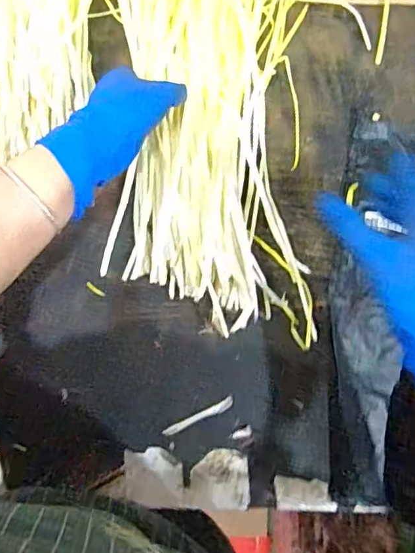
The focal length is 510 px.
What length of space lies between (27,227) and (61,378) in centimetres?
19.4

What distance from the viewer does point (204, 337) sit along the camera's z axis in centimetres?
48.7

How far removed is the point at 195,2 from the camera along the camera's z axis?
47.3 cm

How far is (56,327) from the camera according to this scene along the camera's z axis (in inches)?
18.91

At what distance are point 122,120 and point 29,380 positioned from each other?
0.255 meters

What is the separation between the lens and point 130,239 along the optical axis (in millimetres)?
485

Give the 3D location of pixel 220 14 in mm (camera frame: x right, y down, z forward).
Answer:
(13, -263, 482)

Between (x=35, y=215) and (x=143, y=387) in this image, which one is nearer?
(x=35, y=215)

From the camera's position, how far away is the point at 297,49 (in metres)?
0.520

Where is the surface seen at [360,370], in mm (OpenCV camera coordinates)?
(137, 81, 495)

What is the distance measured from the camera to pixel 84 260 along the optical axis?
48.3 centimetres

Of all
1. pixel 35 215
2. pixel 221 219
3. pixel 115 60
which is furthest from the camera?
pixel 115 60

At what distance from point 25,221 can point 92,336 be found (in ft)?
0.602

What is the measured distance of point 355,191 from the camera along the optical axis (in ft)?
1.654

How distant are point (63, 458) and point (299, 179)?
1.108 feet

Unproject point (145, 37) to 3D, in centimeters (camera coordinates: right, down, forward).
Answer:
(-6.3, -24.2, 48.5)

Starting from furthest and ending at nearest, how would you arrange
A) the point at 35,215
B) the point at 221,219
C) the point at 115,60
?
the point at 115,60
the point at 221,219
the point at 35,215

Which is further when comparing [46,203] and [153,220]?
[153,220]

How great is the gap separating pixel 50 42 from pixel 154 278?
0.247 metres

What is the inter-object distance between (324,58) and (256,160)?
0.477 feet

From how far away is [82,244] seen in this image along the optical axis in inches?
19.00

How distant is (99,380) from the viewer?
1.583 feet
